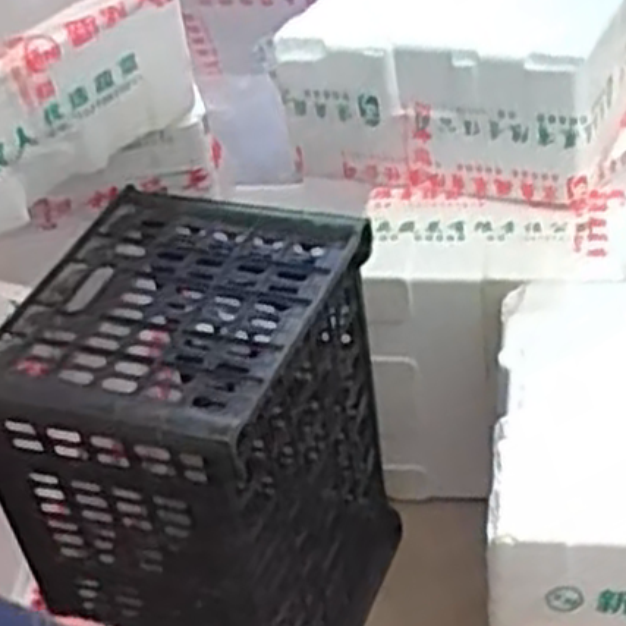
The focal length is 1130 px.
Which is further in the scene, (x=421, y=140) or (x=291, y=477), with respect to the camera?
(x=421, y=140)

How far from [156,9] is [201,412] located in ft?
1.472

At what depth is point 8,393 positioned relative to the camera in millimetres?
1116

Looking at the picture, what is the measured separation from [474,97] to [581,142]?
0.483ft

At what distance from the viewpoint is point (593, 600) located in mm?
1054

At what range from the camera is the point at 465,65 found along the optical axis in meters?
1.425

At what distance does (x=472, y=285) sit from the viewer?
1.382 m

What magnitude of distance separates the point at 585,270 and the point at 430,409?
303 millimetres

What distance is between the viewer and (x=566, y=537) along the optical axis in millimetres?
1029

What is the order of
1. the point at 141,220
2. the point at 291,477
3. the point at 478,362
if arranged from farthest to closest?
1. the point at 478,362
2. the point at 141,220
3. the point at 291,477

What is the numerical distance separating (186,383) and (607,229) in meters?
0.601

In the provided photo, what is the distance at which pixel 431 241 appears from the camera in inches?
57.13

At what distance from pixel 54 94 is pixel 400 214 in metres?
0.507

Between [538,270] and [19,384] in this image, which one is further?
[538,270]

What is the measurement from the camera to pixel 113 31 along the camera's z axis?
120.9 cm

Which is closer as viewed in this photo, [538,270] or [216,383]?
[216,383]

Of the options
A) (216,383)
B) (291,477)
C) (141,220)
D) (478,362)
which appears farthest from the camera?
(478,362)

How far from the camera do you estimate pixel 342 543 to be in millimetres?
1416

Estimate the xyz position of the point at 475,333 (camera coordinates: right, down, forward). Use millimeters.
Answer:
(205, 25, 1418)

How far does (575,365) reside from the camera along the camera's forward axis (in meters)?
1.202

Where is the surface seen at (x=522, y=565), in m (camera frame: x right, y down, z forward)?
(0.198, 0.238, 1.046)

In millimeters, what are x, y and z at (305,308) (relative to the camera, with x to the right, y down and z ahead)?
(-7, -4, 1160)

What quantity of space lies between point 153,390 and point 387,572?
0.637 meters
